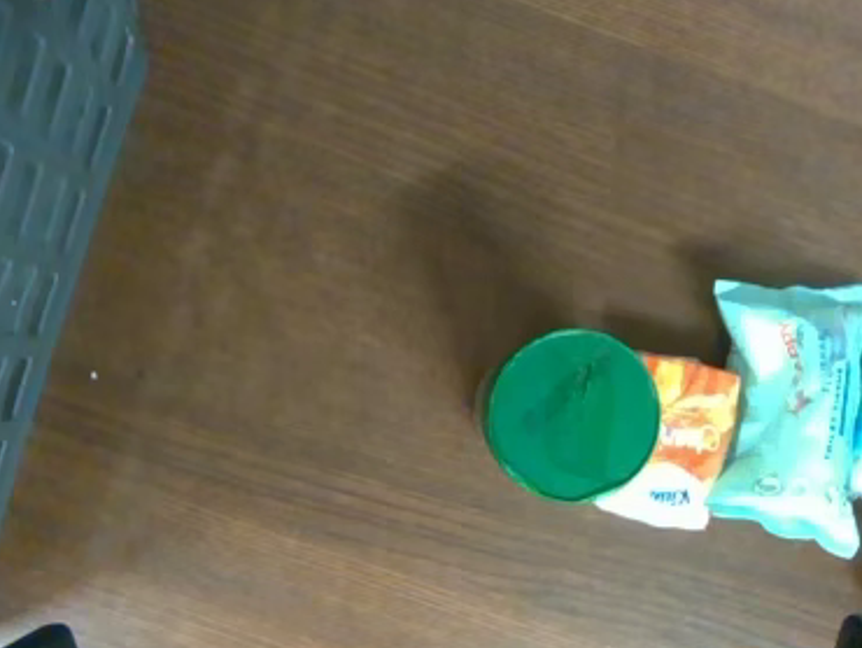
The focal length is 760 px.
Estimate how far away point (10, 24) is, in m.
0.228
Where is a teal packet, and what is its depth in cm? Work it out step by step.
Location: (800, 327)
Endpoints: (787, 537), (795, 288)
Span in the image = √((795 − 787)² + (537 − 288)²) = 249 px
Physical span ≈ 11.6 cm
Distance from the camera = focal length × physical span ÷ span in the image = 760 × 11.6 ÷ 249 = 35.4 cm
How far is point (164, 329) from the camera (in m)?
0.365
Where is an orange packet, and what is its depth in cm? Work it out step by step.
Location: (660, 499)
Endpoints: (649, 524), (698, 361)
Span in the image = √((698 − 649)² + (524 − 361)²) = 170 px
Physical span ≈ 7.8 cm
Distance from the camera = focal length × physical span ÷ span in the image = 760 × 7.8 ÷ 170 = 34.9 cm
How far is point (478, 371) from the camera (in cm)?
37.0
